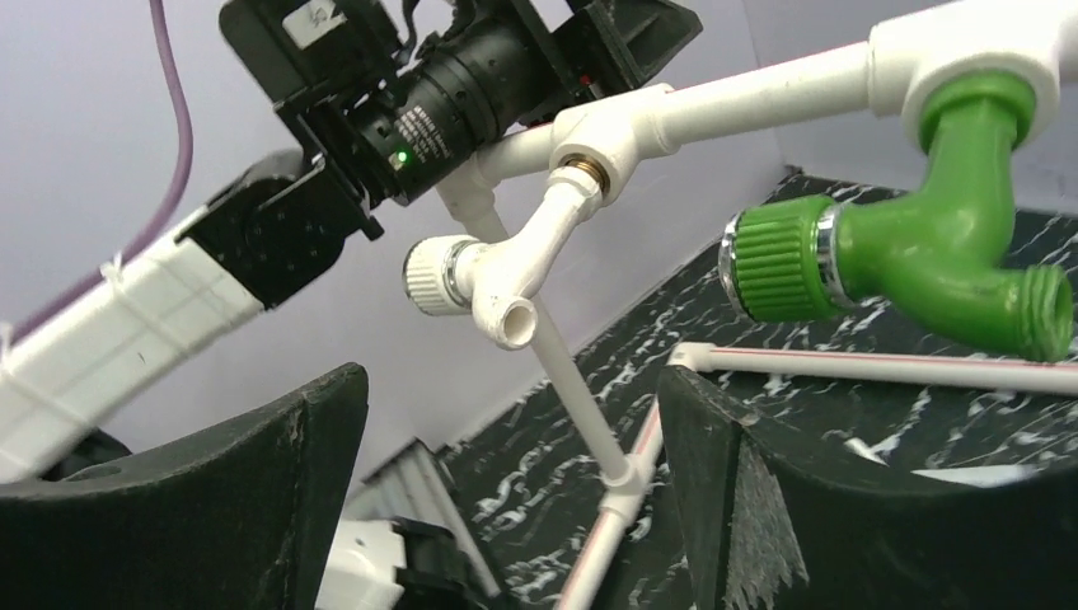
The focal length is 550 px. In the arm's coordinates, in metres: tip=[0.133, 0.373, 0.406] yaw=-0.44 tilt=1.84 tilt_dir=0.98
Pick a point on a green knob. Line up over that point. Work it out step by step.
Green knob: pixel (783, 267)
Going straight down, the gripper lands: below the picture
Error right in the picture ≈ 0.078 m
Error up in the picture ≈ 0.019 m
Picture right, in the arm's axes = (cos(yaw), sin(yaw)) = (cos(-0.44), sin(-0.44)) = (0.905, -0.426)
Picture up, in the arm's axes = (-sin(yaw), cos(yaw)) = (0.426, 0.905)
Move = error right × picture right + error up × picture up = 0.078 × (0.905, -0.426) + 0.019 × (0.426, 0.905) = (0.079, -0.016) m
New position = tip + move = (0.133, 0.373) + (0.079, -0.016) = (0.212, 0.357) m
Distance to move = √(0.079² + (-0.016)²) = 0.081 m
Already lined up (within 0.02 m)? 0.081 ≥ 0.02, so no
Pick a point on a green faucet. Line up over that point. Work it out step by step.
Green faucet: pixel (818, 254)
Going straight down, the gripper lands: below the picture
Error right in the picture ≈ 0.087 m
Error up in the picture ≈ 0.017 m
Picture right, in the arm's axes = (cos(yaw), sin(yaw)) = (cos(-0.44), sin(-0.44)) = (0.905, -0.426)
Picture up, in the arm's axes = (-sin(yaw), cos(yaw)) = (0.426, 0.905)
Move = error right × picture right + error up × picture up = 0.087 × (0.905, -0.426) + 0.017 × (0.426, 0.905) = (0.086, -0.022) m
New position = tip + move = (0.133, 0.373) + (0.086, -0.022) = (0.219, 0.351) m
Distance to move = √(0.086² + (-0.022)²) = 0.089 m
Already lined up (within 0.02 m)? 0.089 ≥ 0.02, so no
